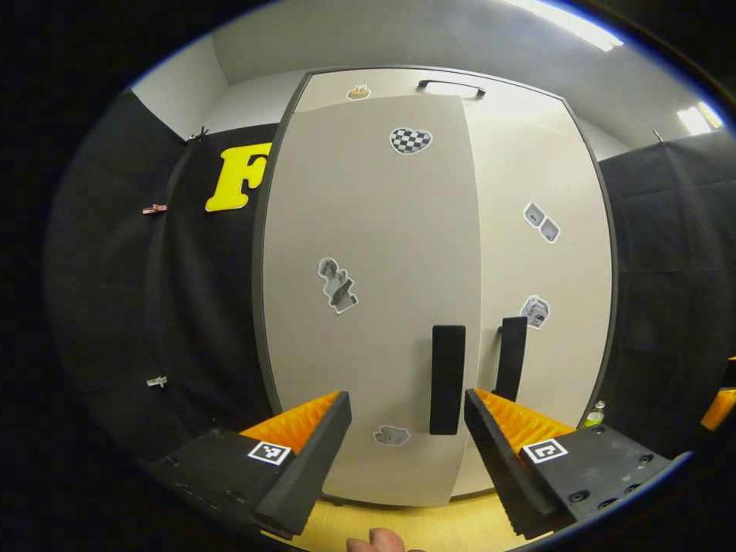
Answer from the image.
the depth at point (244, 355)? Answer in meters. About 0.769 meters from the camera.
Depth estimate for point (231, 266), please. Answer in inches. Depth: 30.9 inches.
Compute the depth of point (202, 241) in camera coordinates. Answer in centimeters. About 76.2 centimeters from the camera.
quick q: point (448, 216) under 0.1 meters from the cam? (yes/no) No.
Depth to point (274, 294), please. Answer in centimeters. Close to 26.9 centimeters.
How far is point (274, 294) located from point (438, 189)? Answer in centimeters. Around 22.0 centimeters.
